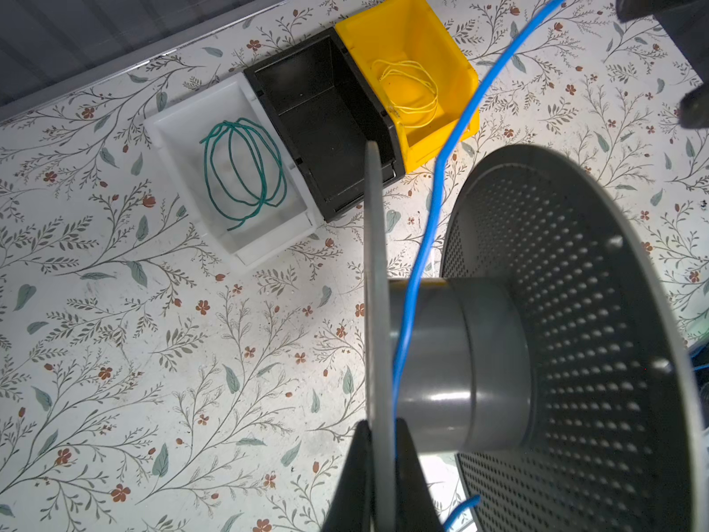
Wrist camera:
### Would the surface at (298, 302) be more than 8 in from the camera in this shot?
yes

### is the surface at (204, 416) further away than 10 in from cam
yes

### Please give distance of the surface at (62, 347) from the surface at (271, 248). [inches]
about 10.7 in

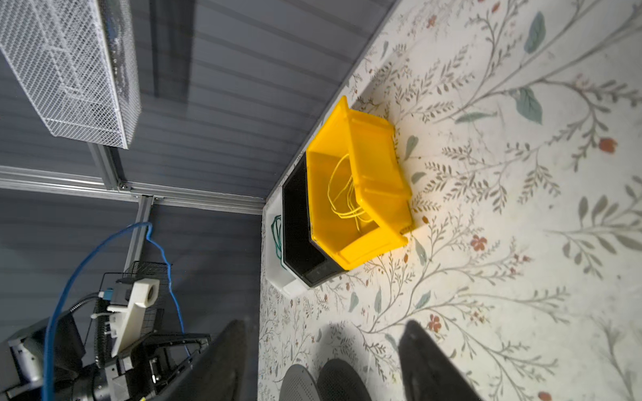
### Would the surface at (46, 339) be more than 7 in from the camera in this shot?
yes

### is the surface at (121, 317) further away than 22 in from cam
no

### Please give distance of the surface at (595, 398) from the surface at (43, 367). [inches]
about 20.6 in

